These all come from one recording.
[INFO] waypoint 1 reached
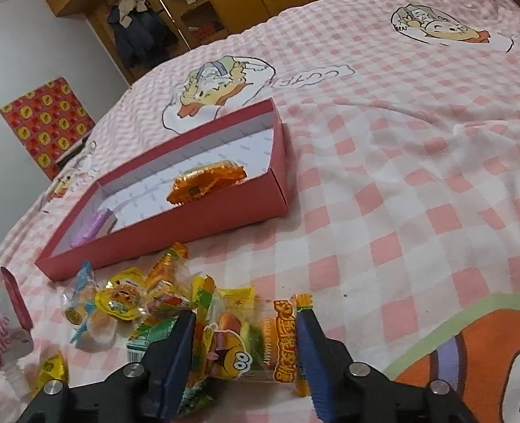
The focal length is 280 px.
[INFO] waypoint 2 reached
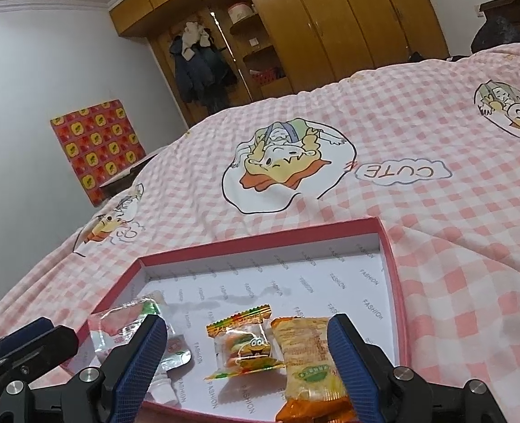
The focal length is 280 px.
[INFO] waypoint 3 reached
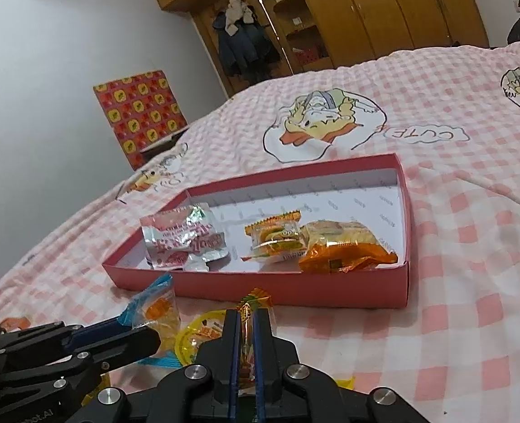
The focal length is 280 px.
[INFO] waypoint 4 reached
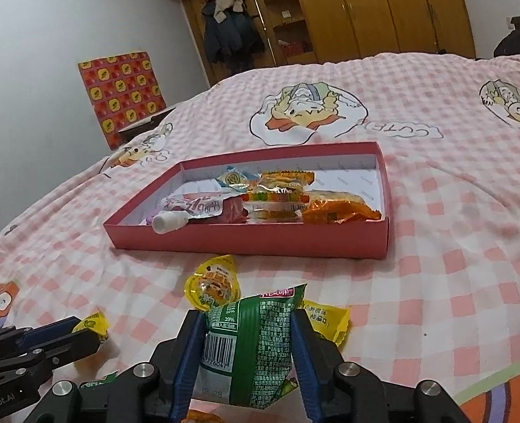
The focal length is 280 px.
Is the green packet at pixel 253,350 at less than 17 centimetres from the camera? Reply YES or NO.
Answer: YES.
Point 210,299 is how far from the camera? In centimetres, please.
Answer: 17.5
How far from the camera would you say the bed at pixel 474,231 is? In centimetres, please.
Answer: 17.0
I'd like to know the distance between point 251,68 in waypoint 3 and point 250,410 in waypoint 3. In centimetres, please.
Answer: 334.7
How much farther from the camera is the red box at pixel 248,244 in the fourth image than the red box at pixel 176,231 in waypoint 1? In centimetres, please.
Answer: 2.9
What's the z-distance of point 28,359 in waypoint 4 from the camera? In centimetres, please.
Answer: 9.9
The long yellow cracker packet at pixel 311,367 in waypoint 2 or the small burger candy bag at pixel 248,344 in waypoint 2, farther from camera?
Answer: small burger candy bag
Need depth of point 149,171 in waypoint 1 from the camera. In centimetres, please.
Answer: 35.2
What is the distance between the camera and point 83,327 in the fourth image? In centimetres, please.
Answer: 15.8
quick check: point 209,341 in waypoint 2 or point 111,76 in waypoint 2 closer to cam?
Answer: point 209,341 in waypoint 2
